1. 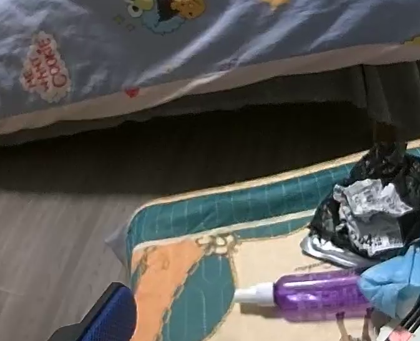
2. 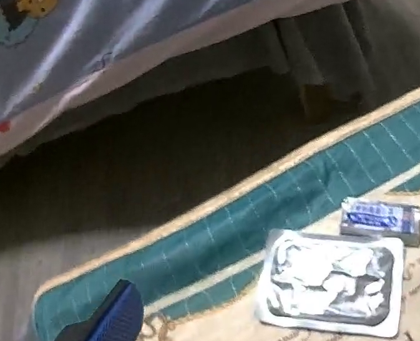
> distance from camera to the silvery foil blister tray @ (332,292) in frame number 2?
23.3 cm
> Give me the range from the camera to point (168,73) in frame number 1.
66.0 cm
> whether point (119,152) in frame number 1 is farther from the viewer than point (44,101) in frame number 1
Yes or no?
yes
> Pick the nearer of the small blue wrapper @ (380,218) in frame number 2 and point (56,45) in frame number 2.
the small blue wrapper @ (380,218) in frame number 2
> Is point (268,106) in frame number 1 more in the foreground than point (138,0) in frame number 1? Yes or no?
no
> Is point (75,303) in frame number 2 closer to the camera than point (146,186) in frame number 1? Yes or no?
yes
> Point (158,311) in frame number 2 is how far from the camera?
27.5 cm
